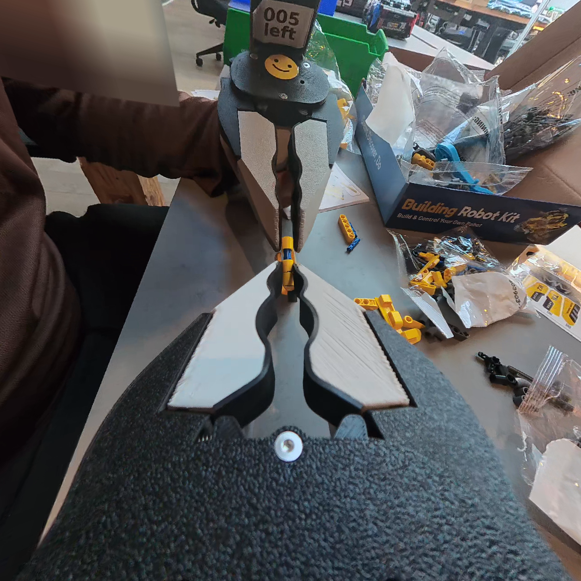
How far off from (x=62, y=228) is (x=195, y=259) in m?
0.262

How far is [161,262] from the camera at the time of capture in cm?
21.7

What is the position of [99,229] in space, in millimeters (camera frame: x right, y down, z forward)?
(-274, -88, 349)

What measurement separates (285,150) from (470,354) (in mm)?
235

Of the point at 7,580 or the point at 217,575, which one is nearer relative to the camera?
the point at 217,575

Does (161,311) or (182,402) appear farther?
(161,311)

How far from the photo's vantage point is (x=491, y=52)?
253.7cm

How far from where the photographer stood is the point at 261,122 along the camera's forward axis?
0.170 metres

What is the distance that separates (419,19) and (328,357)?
458.5cm

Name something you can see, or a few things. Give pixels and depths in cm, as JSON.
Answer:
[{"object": "blue pin", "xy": [287, 254], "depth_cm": 15.1}, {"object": "dark blue kit box", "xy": [440, 207], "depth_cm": 27.3}, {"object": "grey table", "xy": [195, 283], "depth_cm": 21.1}]

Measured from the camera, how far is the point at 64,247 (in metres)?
0.319

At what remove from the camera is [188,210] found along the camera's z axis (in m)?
0.262

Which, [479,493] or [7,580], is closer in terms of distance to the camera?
[479,493]

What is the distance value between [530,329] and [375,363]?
0.265 m

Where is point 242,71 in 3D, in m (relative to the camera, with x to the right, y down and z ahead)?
(-0.034, -0.157, 0.175)

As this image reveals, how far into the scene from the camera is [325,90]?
0.607 ft

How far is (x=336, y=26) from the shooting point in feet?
1.775

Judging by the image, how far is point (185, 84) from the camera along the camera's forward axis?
7.431 ft
